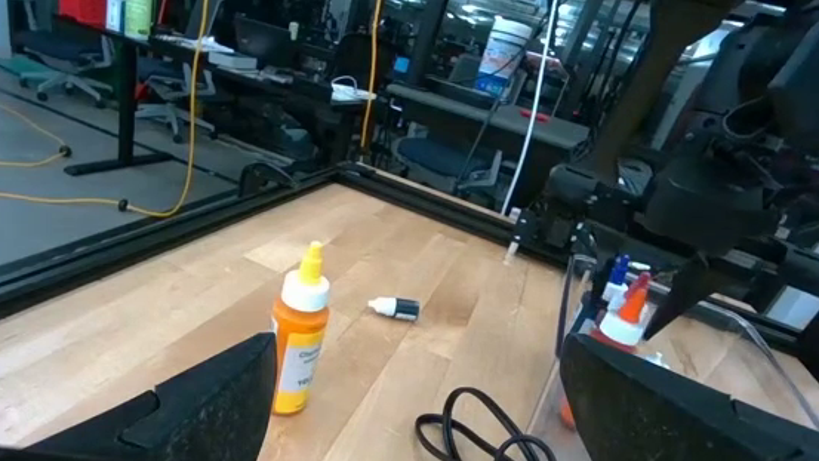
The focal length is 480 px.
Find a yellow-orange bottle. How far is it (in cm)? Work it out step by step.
Location: (298, 312)
Edges: (273, 327), (325, 329)
Apparent size = √((325 − 273)² + (329 − 327)²) = 52 px
Real size ≈ 3.2 cm
Depth = focal length × real size ÷ apparent size = 480 × 3.2 ÷ 52 = 29.5 cm
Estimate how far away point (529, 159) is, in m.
1.007
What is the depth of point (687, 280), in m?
0.351
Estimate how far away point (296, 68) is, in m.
2.323
